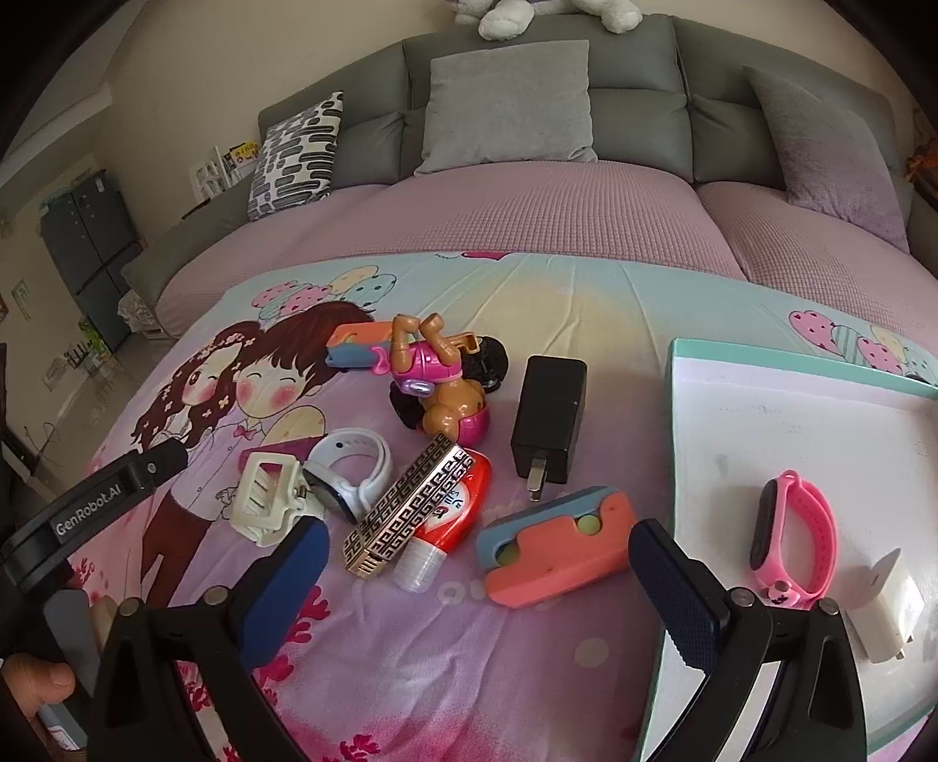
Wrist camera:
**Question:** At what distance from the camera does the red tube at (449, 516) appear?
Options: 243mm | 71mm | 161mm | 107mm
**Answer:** 161mm

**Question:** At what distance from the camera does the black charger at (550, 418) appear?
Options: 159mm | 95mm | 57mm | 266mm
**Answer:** 159mm

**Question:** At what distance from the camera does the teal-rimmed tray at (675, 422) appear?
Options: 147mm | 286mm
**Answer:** 147mm

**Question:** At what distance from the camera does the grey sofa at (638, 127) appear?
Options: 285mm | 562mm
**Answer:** 562mm

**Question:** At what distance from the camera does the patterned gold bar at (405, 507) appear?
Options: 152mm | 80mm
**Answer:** 152mm

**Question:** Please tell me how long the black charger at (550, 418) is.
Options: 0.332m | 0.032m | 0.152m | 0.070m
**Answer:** 0.070m

